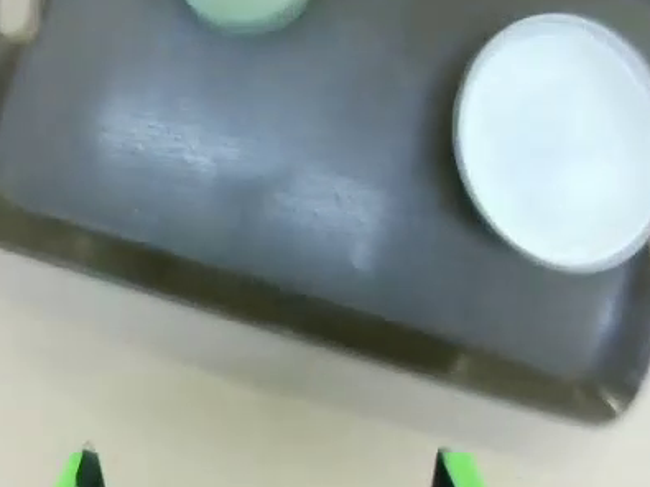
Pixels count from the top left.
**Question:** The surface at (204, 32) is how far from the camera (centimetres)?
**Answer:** 28

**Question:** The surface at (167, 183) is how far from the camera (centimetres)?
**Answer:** 28

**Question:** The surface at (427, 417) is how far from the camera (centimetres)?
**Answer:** 32

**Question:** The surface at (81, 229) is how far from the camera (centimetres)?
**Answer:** 28

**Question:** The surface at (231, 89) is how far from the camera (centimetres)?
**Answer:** 28

